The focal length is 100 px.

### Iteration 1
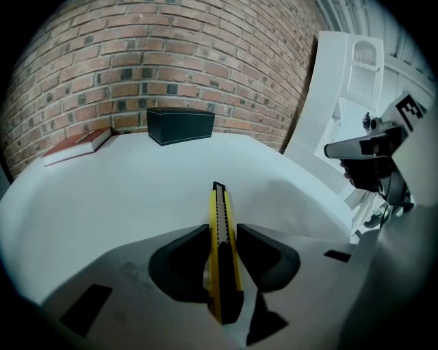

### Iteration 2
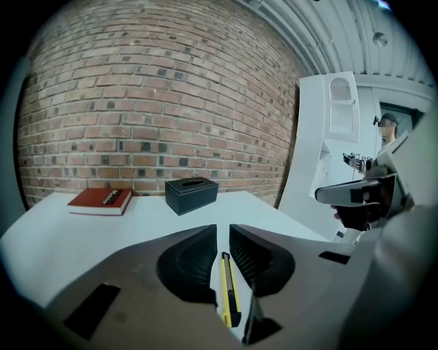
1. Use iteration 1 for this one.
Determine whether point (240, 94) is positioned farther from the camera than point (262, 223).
Yes
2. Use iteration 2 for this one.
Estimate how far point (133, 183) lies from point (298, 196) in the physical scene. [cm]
116.5
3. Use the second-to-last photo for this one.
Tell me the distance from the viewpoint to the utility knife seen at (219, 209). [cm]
11.7
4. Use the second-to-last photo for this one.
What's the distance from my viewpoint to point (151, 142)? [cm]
27.0
